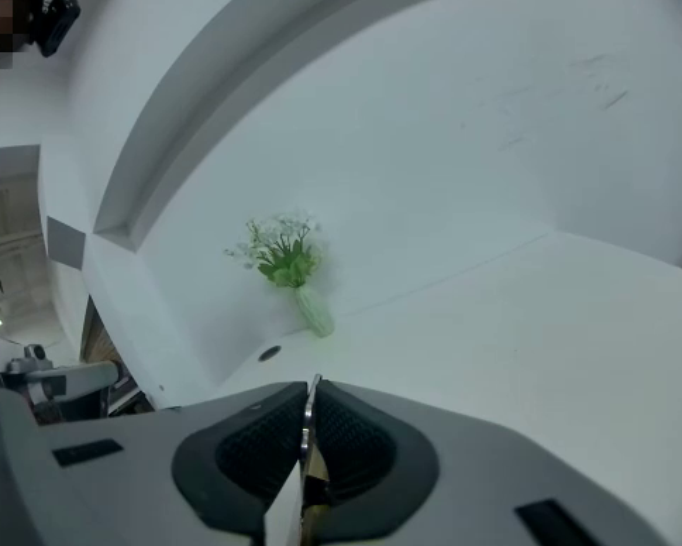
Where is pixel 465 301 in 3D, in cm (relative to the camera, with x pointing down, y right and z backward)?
(4.6, 20.8, -33.1)

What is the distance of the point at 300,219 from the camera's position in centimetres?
38.6

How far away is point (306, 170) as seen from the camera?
44.5 cm

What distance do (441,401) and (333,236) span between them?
375 millimetres

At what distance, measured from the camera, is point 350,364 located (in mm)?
323

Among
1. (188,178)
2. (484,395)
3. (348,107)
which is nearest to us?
(484,395)

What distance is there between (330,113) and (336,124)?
0.030 m

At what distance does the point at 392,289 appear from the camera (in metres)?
0.474

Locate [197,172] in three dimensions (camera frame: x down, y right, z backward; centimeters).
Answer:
(-30.4, -41.9, -51.7)

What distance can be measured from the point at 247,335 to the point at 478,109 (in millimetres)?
842

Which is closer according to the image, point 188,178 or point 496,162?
point 496,162

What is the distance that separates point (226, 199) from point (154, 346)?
2.319 feet

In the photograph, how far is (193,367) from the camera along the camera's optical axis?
0.781 m

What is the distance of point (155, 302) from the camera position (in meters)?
0.736

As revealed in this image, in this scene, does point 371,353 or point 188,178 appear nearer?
point 371,353

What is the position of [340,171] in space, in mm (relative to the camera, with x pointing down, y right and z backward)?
(-216, 1, -429)

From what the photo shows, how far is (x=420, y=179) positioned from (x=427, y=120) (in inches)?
4.76

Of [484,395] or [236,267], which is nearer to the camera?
[484,395]

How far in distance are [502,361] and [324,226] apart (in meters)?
0.402

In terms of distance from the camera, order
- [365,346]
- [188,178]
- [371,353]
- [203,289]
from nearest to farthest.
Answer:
[371,353]
[365,346]
[188,178]
[203,289]

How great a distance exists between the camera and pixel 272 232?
34.8 cm

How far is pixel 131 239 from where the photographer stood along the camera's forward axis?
704 millimetres

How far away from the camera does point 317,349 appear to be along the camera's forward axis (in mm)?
425
